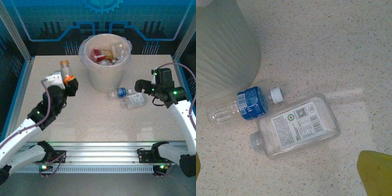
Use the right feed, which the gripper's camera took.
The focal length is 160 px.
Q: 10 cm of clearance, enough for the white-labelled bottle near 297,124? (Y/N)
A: Y
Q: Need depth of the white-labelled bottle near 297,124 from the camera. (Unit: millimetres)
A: 285 mm from the camera.
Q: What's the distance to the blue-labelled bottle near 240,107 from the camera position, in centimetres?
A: That's 31.1 cm.
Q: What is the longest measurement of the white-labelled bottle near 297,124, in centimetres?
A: It's about 16.0 cm long.
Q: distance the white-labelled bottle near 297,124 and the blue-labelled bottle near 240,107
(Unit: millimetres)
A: About 115 mm apart.
